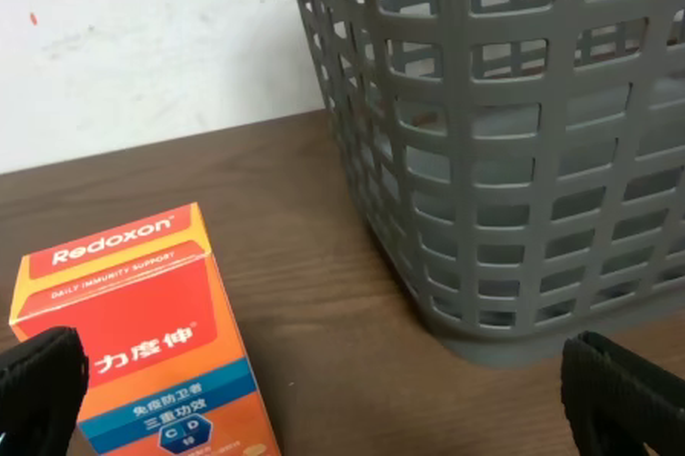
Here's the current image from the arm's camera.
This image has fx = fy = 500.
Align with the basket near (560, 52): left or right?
right

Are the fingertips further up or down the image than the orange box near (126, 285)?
down

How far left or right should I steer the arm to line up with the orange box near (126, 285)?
left: 6.7 cm

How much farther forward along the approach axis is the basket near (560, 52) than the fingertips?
9.2 cm

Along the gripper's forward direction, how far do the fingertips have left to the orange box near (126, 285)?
6.4 cm

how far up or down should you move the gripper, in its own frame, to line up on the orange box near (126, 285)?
down: 3.3 cm

